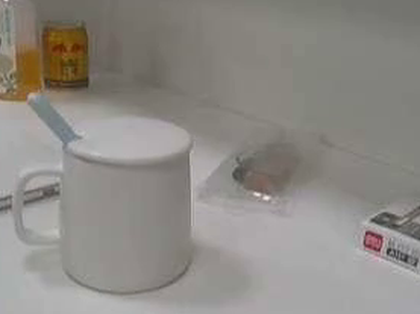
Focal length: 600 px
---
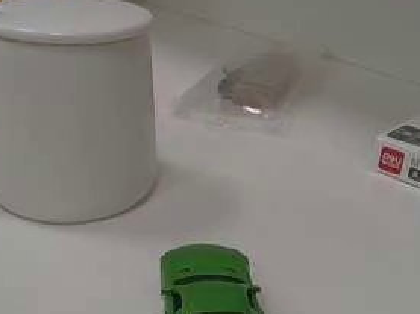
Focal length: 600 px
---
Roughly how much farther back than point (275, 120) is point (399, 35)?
11.1 cm
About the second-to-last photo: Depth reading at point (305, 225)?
49.7 cm
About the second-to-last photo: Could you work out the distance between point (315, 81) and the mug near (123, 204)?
38.7 cm
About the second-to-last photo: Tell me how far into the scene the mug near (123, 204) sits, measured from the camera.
36.6 cm
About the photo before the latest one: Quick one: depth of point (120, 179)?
36.1 cm
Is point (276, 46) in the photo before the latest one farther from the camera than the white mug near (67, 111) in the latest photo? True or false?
True
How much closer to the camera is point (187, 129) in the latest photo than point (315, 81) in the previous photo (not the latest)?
27.7 cm
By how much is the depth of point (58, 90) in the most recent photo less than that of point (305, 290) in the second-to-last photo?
13.7 cm
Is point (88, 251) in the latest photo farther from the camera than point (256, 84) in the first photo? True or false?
False
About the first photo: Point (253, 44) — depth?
75.2 cm
